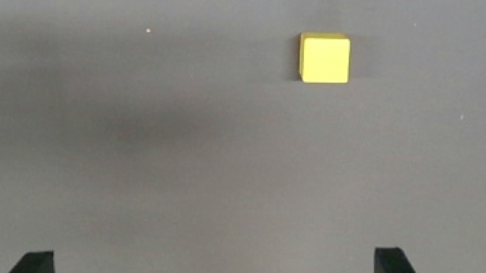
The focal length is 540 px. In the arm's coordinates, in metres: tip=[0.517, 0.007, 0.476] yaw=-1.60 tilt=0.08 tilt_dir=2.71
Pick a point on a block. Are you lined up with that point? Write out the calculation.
Block: at (325, 58)
Going straight down, the gripper lands at: (250, 36)
Error right in the image ≈ 0.083 m
Error up in the image ≈ -0.019 m
Image right, in the arm's axes = (cos(yaw), sin(yaw)) = (cos(-1.60), sin(-1.60)) = (-0.029, -1.000)
Image up, in the arm's axes = (-sin(yaw), cos(yaw)) = (1.000, -0.029)
Move = error right * image right + error up * image up = 0.083 * (-0.029, -1.000) + (-0.019) * (1.000, -0.029) = (-0.021, -0.082) m
Target = tip + move = (0.517, 0.007) + (-0.021, -0.082) = (0.496, -0.075) m
Length of the move = sqrt((-0.021)^2 + (-0.082)^2) = 0.085 m
Lined up (within 0.02 m)? 0.085 >= 0.02, so no
